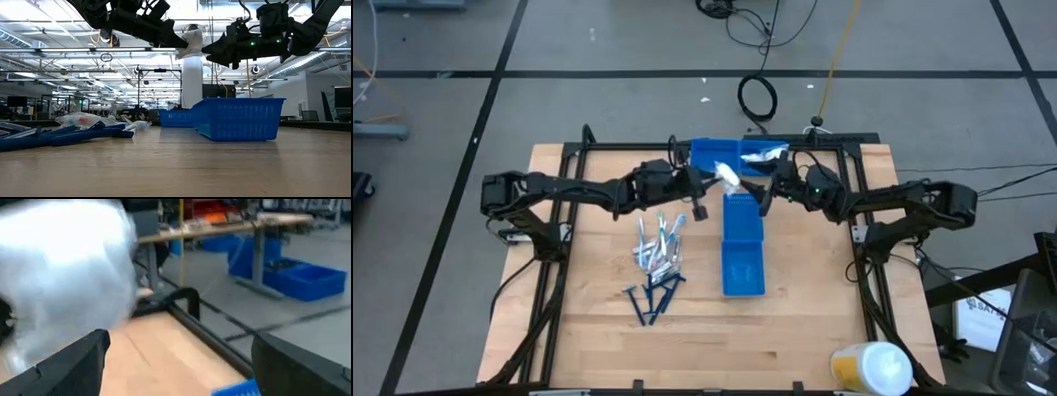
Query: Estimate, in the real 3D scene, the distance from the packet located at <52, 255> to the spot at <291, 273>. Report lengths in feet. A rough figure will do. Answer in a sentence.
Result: The actual distance between the packet located at <52, 255> and the spot at <291, 273> is close to 11 feet.
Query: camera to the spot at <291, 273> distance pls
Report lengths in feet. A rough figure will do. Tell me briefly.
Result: The camera depth at the spot at <291, 273> is 10 feet.
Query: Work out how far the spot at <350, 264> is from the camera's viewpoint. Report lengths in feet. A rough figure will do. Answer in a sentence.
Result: The picture puts the spot at <350, 264> at a depth of 13 feet.
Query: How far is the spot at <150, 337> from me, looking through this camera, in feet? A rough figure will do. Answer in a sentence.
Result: The spot at <150, 337> lies at roughly 2 feet from the camera.
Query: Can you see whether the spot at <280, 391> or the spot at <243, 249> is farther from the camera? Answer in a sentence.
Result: For the spot at <280, 391> versus the spot at <243, 249>, the deeper object is the spot at <243, 249>.
